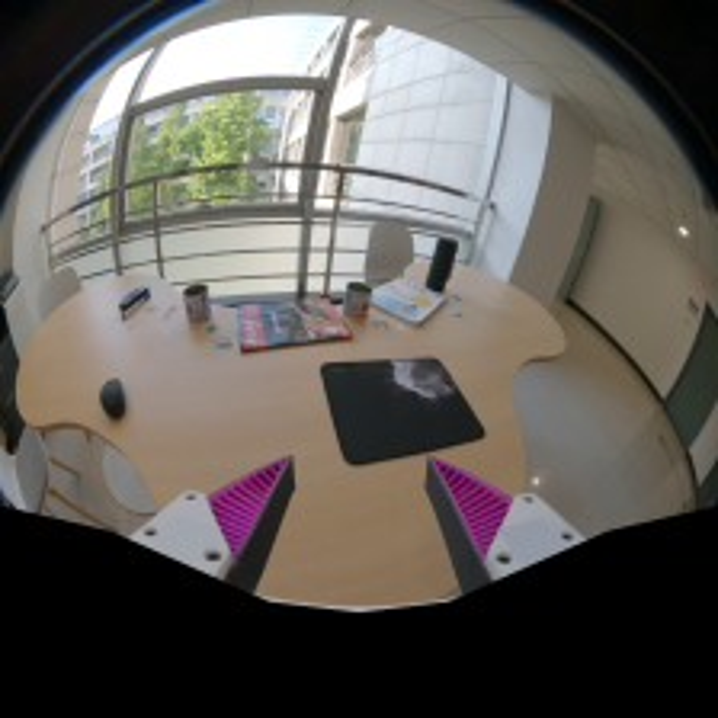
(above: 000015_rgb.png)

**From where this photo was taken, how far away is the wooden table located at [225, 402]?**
roughly 18.8 inches

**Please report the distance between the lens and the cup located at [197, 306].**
roughly 24.2 inches

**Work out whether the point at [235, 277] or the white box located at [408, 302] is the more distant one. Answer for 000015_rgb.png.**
the point at [235, 277]

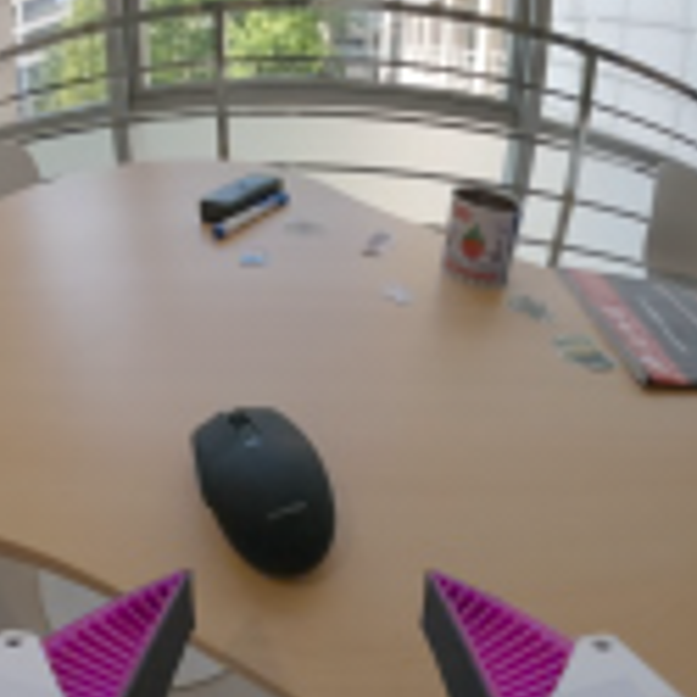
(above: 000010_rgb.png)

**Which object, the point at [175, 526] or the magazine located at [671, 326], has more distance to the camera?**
the magazine located at [671, 326]

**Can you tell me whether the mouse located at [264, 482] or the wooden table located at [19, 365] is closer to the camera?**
the mouse

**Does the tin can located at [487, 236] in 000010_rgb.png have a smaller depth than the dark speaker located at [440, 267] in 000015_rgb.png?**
yes

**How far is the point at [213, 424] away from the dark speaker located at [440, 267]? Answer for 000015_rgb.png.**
roughly 35.4 inches

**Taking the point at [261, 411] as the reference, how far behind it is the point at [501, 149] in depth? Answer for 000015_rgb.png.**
roughly 48.4 inches

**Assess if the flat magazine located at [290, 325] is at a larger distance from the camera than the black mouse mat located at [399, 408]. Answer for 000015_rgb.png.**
yes

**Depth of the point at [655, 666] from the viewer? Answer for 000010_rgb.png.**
roughly 6.9 inches

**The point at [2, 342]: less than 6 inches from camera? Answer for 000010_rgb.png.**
no

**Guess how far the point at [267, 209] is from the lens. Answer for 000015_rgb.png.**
roughly 66.5 inches

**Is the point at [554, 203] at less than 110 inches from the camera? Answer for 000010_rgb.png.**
yes

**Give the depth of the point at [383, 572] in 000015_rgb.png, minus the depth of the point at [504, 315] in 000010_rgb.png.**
-5.6 inches

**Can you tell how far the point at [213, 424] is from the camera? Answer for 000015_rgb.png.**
roughly 17.0 inches

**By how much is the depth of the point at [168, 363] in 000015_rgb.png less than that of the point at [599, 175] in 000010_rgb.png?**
44.3 inches

